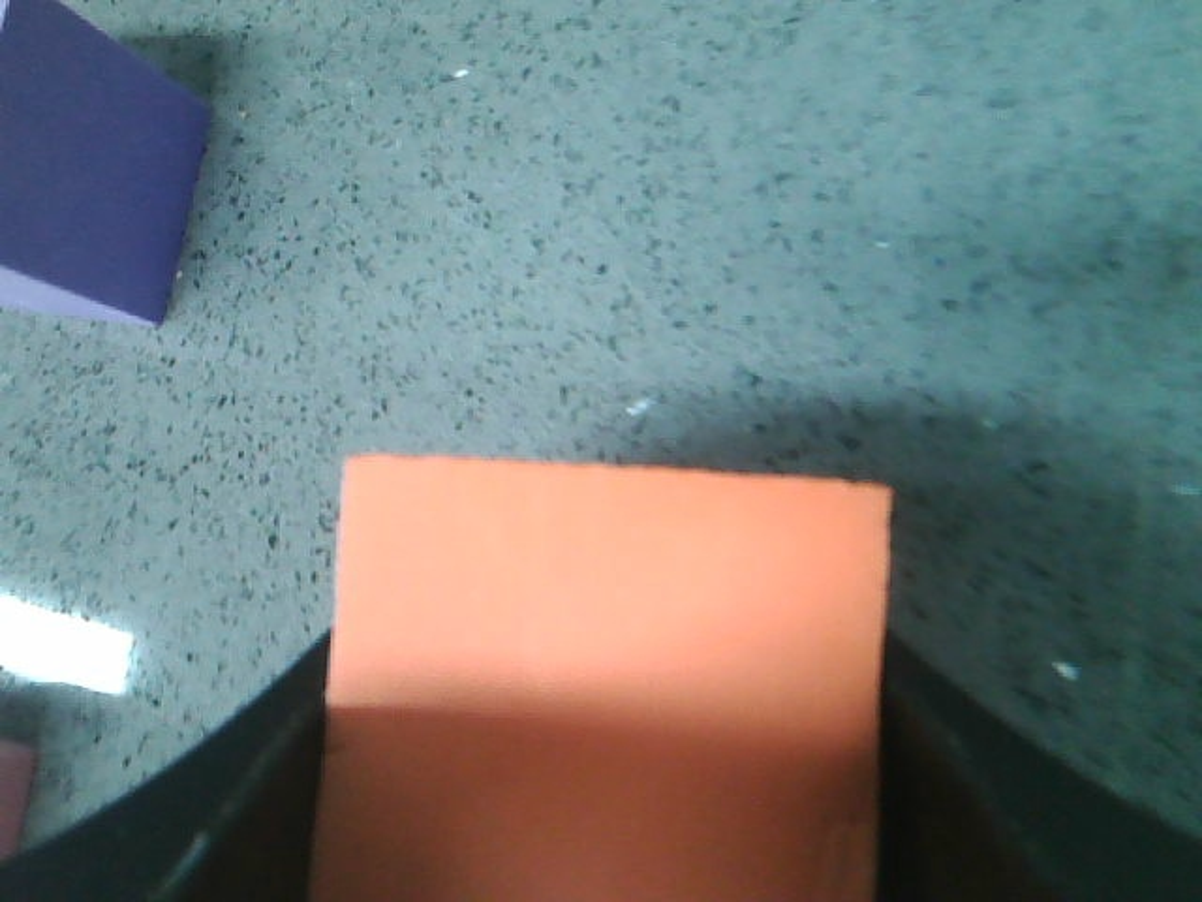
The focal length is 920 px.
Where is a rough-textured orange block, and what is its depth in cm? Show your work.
Position in the image: (607, 671)
Edges: (331, 678), (875, 701)
Size in the image = √((875 − 331)² + (701 − 678)²) = 544 px
True size ≈ 5.0 cm
Depth = focal length × true size / size in the image = 920 × 5.0 / 544 = 8.5 cm
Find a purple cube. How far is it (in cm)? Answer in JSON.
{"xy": [102, 136], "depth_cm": 21.4}
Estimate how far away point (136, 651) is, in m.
0.224
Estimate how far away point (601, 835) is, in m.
0.083
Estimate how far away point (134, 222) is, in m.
0.226
